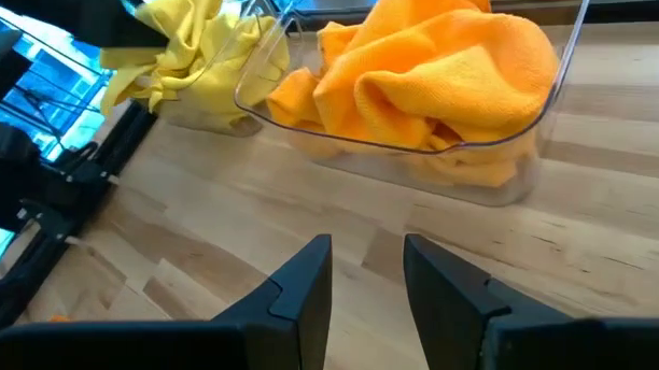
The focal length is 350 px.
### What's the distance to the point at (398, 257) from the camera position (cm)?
I'd say 29.0 centimeters.

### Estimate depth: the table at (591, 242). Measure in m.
It's 0.230 meters away.

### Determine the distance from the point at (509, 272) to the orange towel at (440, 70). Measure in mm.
It comes to 150 millimeters.

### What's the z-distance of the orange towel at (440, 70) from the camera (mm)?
Around 226 millimeters.

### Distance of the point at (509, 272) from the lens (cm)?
Somewhere near 24.5 centimeters.

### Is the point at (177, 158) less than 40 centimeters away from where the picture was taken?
no

